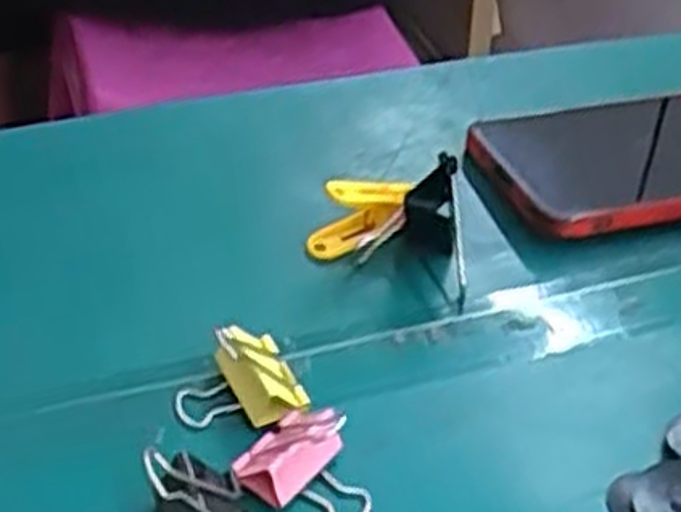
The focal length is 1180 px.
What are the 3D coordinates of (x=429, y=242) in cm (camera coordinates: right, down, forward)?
(3.4, -0.5, 45.3)

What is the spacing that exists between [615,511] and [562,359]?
0.216 feet

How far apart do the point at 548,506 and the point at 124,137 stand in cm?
20.5

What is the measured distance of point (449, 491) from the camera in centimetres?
36.8

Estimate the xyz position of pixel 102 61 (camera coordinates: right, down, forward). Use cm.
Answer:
(-20.3, -16.5, 99.3)

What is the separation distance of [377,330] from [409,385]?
30 millimetres

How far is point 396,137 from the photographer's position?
0.508 metres

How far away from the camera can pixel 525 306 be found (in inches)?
17.14

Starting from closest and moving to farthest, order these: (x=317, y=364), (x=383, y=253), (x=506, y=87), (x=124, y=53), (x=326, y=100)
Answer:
(x=317, y=364) → (x=383, y=253) → (x=326, y=100) → (x=506, y=87) → (x=124, y=53)

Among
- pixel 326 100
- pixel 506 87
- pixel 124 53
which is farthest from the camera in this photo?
pixel 124 53

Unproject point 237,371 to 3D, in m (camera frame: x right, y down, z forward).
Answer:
(-0.033, 0.036, 0.371)

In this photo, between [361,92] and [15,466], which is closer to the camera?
[15,466]

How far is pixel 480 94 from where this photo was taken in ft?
1.794

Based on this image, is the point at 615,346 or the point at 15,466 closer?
the point at 15,466

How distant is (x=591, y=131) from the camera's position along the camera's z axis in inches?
20.12

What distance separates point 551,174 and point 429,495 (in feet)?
0.574

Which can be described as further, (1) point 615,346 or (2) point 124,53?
(2) point 124,53

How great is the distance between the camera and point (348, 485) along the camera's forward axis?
1.195 feet

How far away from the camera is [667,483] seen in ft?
1.220

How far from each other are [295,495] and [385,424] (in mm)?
45

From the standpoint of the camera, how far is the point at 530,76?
557mm

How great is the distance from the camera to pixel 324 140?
1.643ft
